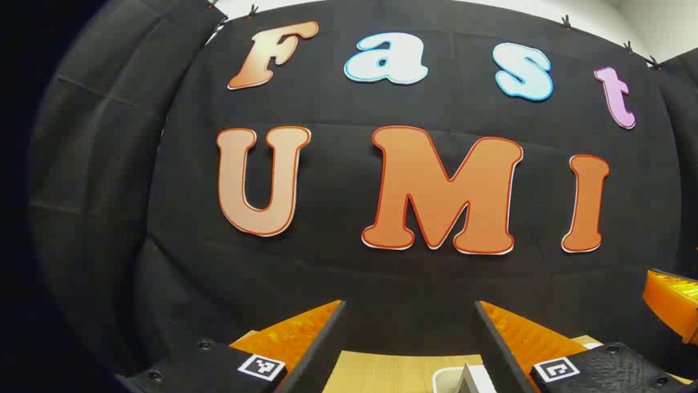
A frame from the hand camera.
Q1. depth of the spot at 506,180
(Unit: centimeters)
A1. roughly 53.8 centimeters

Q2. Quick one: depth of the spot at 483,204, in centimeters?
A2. roughly 55.0 centimeters

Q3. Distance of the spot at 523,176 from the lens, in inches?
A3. roughly 21.0 inches

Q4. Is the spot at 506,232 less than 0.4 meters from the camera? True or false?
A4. false

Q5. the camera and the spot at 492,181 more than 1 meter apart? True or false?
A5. false

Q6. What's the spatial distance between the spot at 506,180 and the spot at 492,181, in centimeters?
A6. roughly 3.7 centimeters

